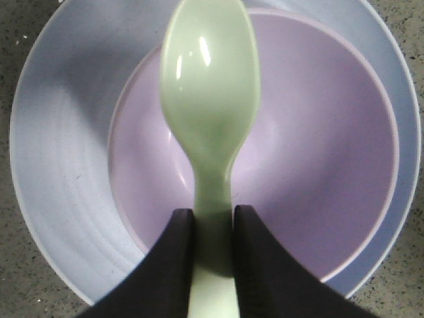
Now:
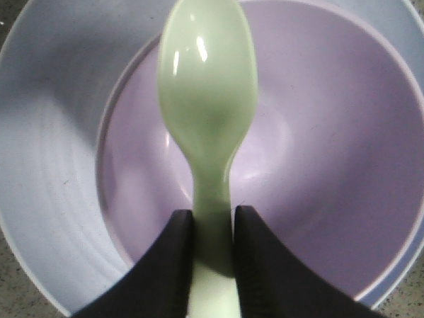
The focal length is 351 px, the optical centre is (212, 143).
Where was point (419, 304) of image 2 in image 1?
[403, 292]
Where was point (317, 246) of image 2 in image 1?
[302, 231]
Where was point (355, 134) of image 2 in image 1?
[335, 131]
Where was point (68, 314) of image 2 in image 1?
[80, 294]
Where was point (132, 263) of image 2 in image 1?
[138, 240]
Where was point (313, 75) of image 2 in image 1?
[297, 80]
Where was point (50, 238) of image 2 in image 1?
[64, 226]
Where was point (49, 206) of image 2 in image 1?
[64, 197]
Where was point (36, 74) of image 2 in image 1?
[55, 80]
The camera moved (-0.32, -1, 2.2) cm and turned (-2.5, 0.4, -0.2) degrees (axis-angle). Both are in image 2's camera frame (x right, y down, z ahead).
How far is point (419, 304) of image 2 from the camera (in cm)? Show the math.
In image 1: (403, 292)
Lens distortion: small
With the camera's turn undone = (403, 292) rotated by (2.5, -0.4, 0.2) degrees = (396, 274)
Shift in y = 274 - 304 = -30 px
Pixels from centre = 274 - 143 = 131 px
Depth = (focal length * move down - pixels from centre * move ahead) / shift = (351 * (-1) - 131 * 2.2) / (-30) = (-351 - 288.2) / (-30) = -639.2 / (-30) = 21.3 cm
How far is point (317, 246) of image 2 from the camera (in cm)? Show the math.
In image 1: (302, 231)
Lens distortion: small
With the camera's turn undone = (302, 231) rotated by (2.5, -0.4, 0.2) degrees = (298, 215)
Shift in y = 215 - 246 = -31 px
Pixels from centre = 215 - 143 = 72 px
Depth = (focal length * move down - pixels from centre * move ahead) / shift = (351 * (-1) - 72 * 2.2) / (-31) = (-351 - 158.4) / (-31) = -509.4 / (-31) = 16.4 cm
